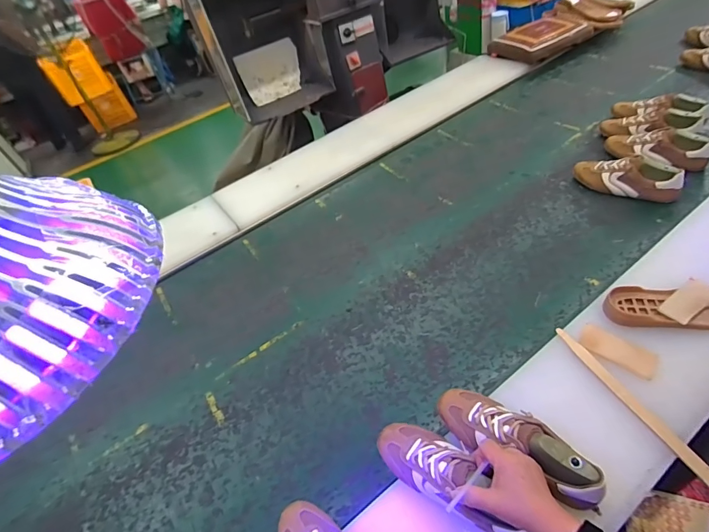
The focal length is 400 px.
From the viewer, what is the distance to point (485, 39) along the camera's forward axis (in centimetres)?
212.1

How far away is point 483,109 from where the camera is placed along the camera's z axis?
155.8 cm

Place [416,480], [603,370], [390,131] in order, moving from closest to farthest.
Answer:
[416,480] → [603,370] → [390,131]

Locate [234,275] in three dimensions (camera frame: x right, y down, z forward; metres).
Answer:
(-0.338, 0.028, 1.156)

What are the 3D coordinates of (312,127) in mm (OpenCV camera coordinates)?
(-266, -886, 2585)

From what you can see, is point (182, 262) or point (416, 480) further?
point (182, 262)

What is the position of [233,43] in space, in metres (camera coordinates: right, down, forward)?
(-0.528, -0.975, 1.790)

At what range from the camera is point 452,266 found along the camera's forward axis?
39.32 inches

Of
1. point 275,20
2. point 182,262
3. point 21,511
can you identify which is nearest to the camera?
point 21,511

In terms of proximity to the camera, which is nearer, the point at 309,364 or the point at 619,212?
the point at 309,364

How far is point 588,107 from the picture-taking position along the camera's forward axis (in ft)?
4.646

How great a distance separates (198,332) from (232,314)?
0.093 m

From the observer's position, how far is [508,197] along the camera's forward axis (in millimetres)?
1125

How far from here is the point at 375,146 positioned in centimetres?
148.1

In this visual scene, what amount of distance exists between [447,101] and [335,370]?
4.009 feet

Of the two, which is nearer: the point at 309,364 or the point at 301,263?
the point at 309,364

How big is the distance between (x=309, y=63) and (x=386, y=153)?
800 millimetres

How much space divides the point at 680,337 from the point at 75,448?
121.0 centimetres

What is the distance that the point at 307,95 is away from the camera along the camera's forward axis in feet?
6.062

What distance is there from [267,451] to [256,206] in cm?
77.8

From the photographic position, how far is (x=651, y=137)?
3.592ft

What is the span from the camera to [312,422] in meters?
0.786

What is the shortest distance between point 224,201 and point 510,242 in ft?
2.960
